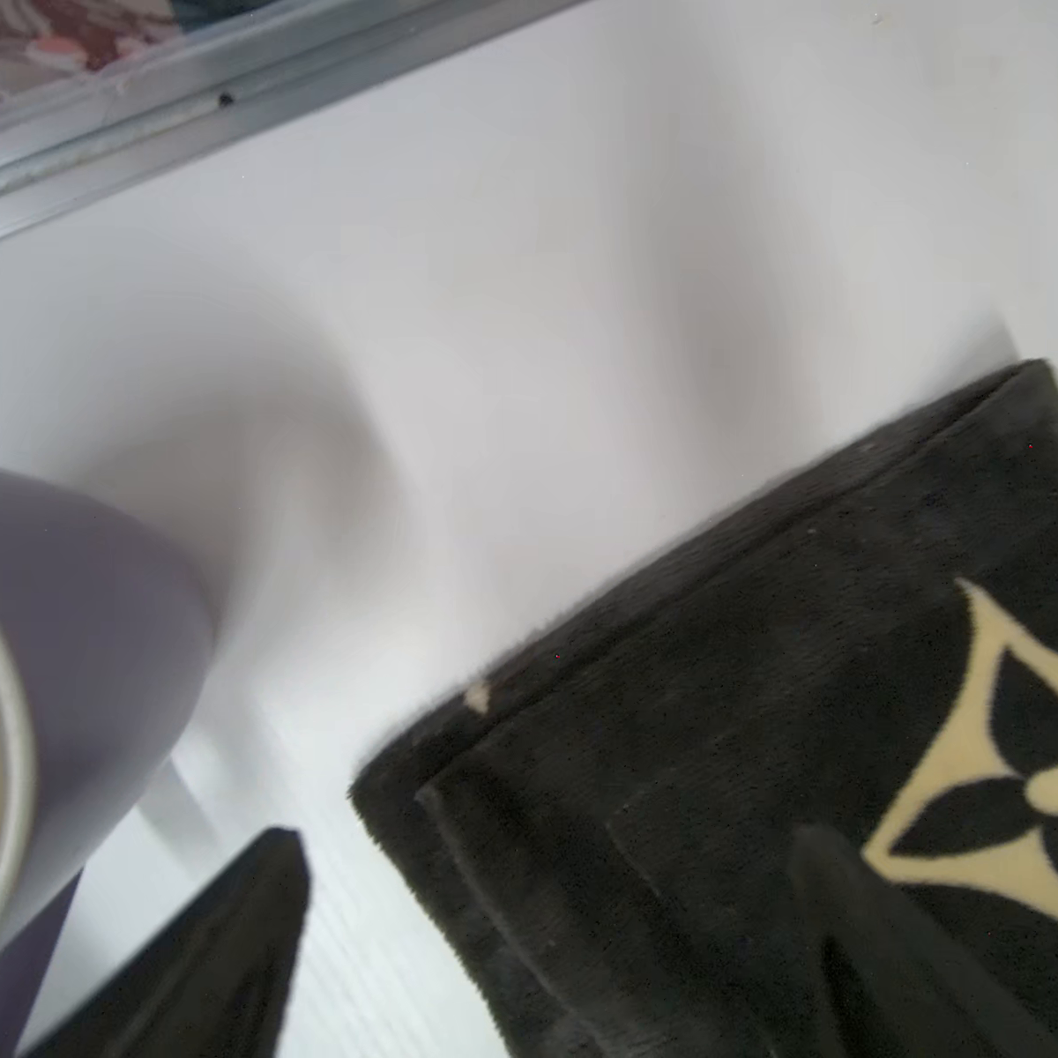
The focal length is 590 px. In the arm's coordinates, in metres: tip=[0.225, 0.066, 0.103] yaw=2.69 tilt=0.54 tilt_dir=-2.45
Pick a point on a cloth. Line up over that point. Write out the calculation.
Cloth: at (893, 666)
Going straight down, the gripper lands at: (486, 688)
Offset right in the picture ~ 0.144 m
Offset up in the picture ~ 0.002 m
Picture right, in the arm's axes = (cos(yaw), sin(yaw)) = (cos(2.69), sin(2.69)) = (-0.900, 0.436)
Picture up, in the arm's axes = (-sin(yaw), cos(yaw)) = (-0.436, -0.900)
Move = offset right * picture right + offset up * picture up = 0.144 * (-0.900, 0.436) + 0.002 * (-0.436, -0.900) = (-0.130, 0.061) m
Goal = tip + move = (0.225, 0.066) + (-0.130, 0.061) = (0.095, 0.127) m
Length of the move = sqrt((-0.130)**2 + 0.061**2) = 0.144 m
Already lined up (within 0.02 m)? 0.144 >= 0.02, so no
